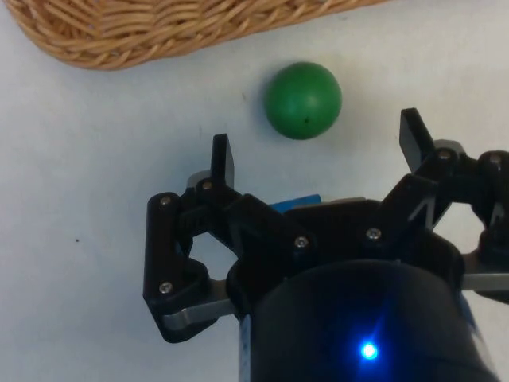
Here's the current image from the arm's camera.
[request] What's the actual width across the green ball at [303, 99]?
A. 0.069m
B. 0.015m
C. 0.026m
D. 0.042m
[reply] D. 0.042m
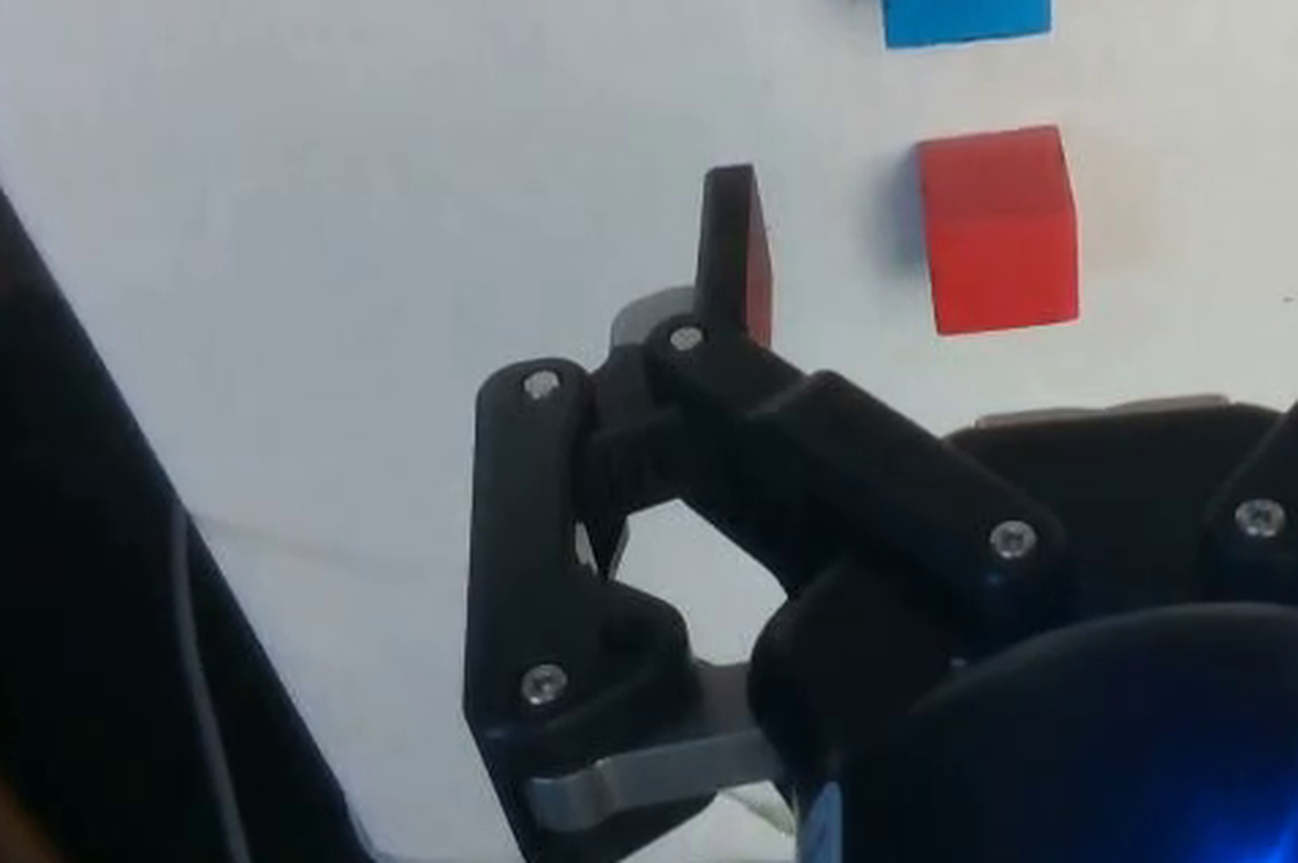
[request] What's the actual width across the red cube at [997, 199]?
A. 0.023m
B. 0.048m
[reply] B. 0.048m
